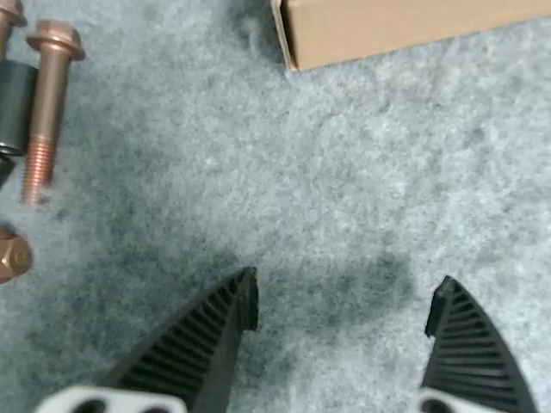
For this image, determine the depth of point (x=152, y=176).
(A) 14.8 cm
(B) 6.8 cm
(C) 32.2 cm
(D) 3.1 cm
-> (A) 14.8 cm
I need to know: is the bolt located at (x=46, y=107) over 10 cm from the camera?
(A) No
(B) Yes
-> (B) Yes
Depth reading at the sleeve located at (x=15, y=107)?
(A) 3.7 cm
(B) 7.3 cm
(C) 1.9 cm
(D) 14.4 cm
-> (D) 14.4 cm
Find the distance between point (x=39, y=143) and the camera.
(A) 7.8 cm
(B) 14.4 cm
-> (B) 14.4 cm
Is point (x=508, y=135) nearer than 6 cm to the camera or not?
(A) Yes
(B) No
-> (B) No
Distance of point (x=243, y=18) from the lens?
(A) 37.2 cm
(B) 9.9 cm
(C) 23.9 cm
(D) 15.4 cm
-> (D) 15.4 cm
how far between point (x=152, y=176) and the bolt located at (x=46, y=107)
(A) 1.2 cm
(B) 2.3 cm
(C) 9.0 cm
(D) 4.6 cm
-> (D) 4.6 cm
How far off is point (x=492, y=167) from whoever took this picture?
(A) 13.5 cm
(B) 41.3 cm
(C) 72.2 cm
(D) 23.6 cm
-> (A) 13.5 cm
